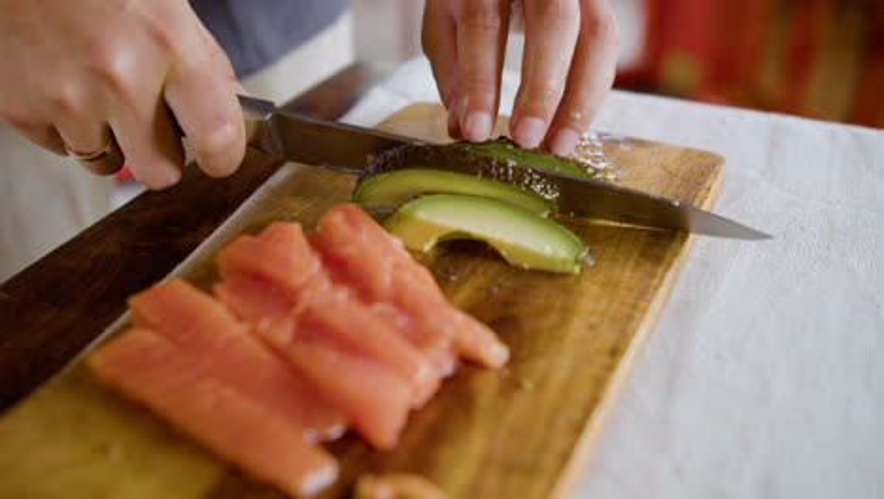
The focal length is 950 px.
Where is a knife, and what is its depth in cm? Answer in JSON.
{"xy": [569, 186], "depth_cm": 37.9}
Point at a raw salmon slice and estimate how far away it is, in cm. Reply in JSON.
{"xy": [322, 312], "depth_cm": 31.4}
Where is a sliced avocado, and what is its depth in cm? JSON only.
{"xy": [490, 229], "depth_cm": 36.4}
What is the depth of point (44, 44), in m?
0.344
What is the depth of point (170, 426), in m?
0.298
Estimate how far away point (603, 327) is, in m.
0.336
